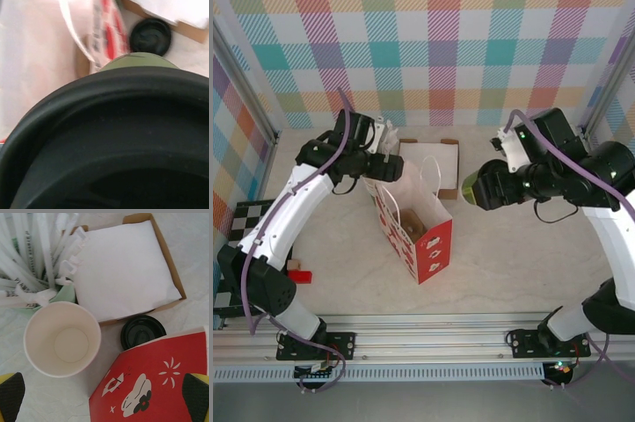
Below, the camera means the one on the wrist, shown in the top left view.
- Is the fingertip distance to the coffee at pixel (141,132) shorter than 2 centimetres? Yes or no?
- No.
